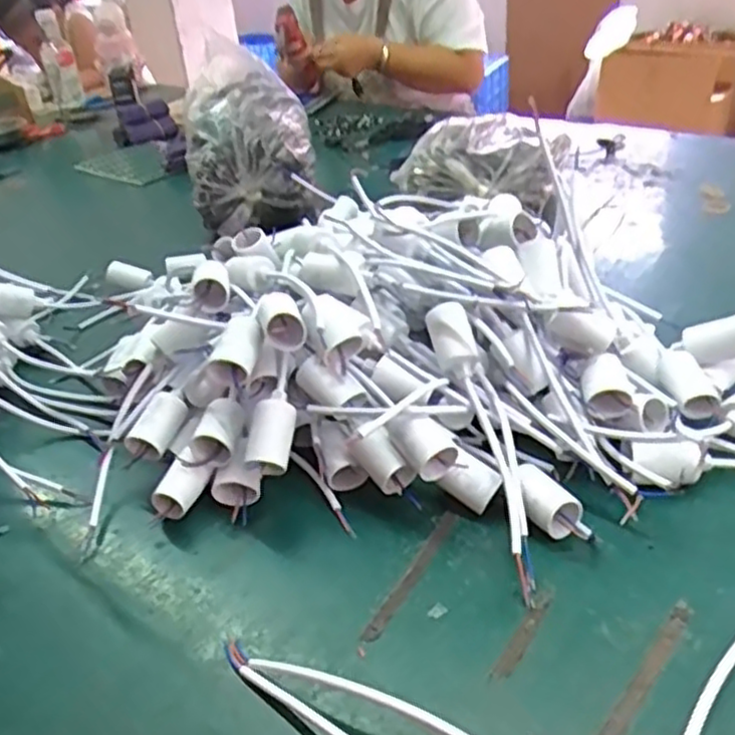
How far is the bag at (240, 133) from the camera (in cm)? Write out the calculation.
Endpoints: (212, 31), (240, 230)
Real size ≈ 25.9 cm
Apparent size = √((240 - 212)² + (230 - 31)²) = 201 px
Focal length ≈ 730 px
Distance from the camera = focal length × real size / apparent size = 730 × 25.9 / 201 = 94.1 cm
